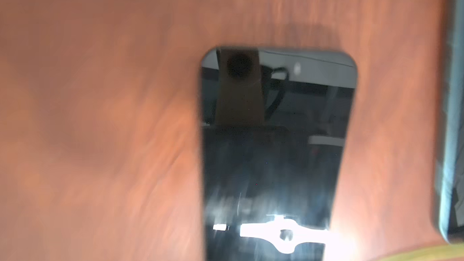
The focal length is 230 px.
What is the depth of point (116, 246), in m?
0.142
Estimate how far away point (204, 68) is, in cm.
11.1
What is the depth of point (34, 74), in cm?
10.8
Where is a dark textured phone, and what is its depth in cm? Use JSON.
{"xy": [276, 96], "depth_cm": 11.7}
